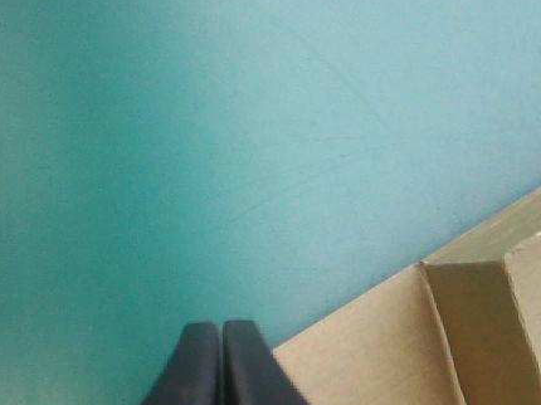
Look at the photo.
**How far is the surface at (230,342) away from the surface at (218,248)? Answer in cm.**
~27.2 cm

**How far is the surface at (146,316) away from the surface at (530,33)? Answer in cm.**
~29.5 cm

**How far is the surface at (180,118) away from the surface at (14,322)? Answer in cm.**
~16.2 cm

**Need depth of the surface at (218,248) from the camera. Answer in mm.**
~376 mm

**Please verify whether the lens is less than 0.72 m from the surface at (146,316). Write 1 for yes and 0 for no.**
1

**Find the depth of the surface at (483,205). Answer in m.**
~0.380 m

